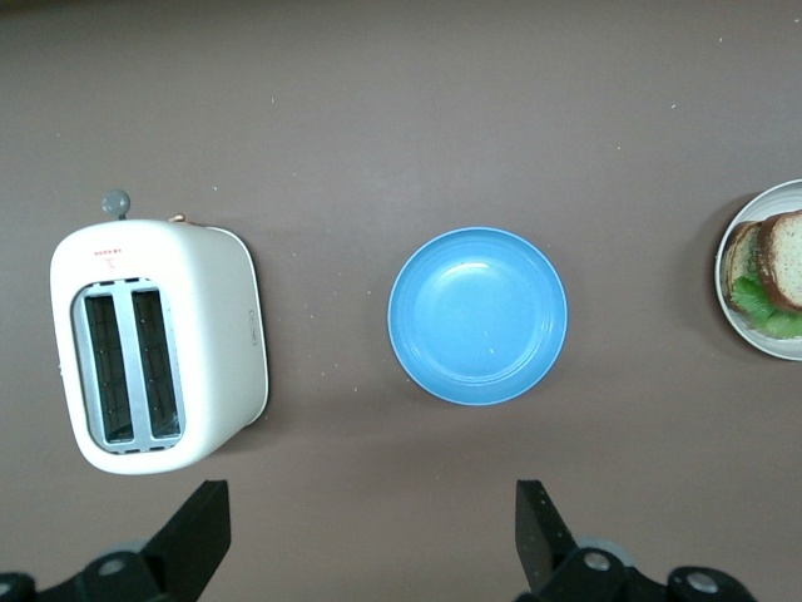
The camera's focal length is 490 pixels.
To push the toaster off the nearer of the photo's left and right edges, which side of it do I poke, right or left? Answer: right
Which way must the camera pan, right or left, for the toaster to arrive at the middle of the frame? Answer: left
